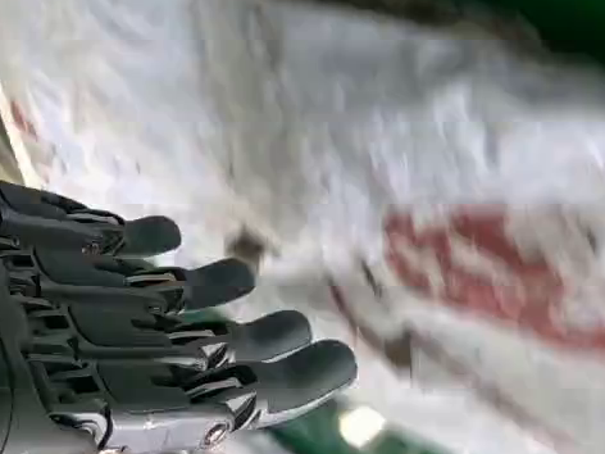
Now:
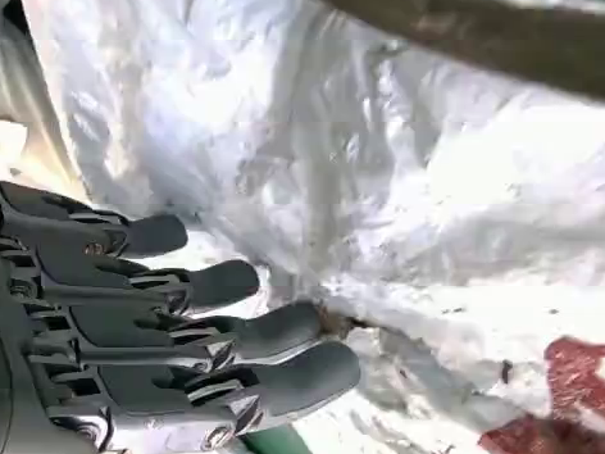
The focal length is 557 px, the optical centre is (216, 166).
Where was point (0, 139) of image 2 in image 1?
out of view
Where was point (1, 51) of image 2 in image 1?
out of view
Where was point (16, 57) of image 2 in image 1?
out of view
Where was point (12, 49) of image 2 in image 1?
out of view
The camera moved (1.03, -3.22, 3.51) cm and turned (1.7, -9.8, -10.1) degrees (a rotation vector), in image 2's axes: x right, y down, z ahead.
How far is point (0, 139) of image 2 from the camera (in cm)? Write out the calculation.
Same point in image 1: out of view, so can't triangulate
Depth ≈ 83.2 cm
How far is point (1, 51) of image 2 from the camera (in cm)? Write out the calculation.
Same point in image 1: out of view, so can't triangulate
Depth ≈ 79.5 cm
